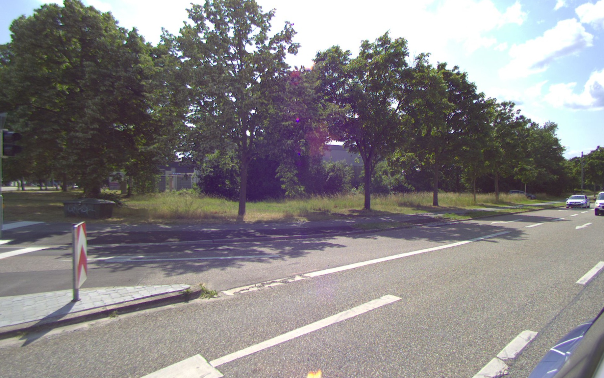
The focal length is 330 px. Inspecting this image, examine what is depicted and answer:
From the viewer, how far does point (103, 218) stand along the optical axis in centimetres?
1353

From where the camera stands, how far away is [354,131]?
696 inches

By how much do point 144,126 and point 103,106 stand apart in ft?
7.55

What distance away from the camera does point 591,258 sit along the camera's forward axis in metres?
7.91

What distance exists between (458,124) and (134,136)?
81.0 ft

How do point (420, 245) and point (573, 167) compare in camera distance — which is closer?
point (420, 245)

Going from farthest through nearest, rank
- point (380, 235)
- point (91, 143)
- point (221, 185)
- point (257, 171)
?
1. point (221, 185)
2. point (257, 171)
3. point (91, 143)
4. point (380, 235)

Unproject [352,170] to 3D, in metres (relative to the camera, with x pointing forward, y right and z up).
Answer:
(52.87, 8.17, 2.94)

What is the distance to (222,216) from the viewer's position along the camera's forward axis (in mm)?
15169

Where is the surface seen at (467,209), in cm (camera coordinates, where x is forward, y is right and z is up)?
(2719, 1375, -162)

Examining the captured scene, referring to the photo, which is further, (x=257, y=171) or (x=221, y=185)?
(x=221, y=185)

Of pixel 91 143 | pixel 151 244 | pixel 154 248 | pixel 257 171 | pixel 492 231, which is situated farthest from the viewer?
pixel 257 171

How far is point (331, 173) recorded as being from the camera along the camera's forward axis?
42.9 meters

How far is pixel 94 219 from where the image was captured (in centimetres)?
1332

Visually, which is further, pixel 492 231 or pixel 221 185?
pixel 221 185

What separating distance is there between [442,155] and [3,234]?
88.0ft

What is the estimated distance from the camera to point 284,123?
1497 cm

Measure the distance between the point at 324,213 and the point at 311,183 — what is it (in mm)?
21477

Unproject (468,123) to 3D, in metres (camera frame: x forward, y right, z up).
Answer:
(29.64, 15.09, 5.72)

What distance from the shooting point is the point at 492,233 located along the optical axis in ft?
42.1

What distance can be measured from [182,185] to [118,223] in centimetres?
3532

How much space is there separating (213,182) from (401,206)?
2023cm

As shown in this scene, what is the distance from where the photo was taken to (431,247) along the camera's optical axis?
31.0 feet
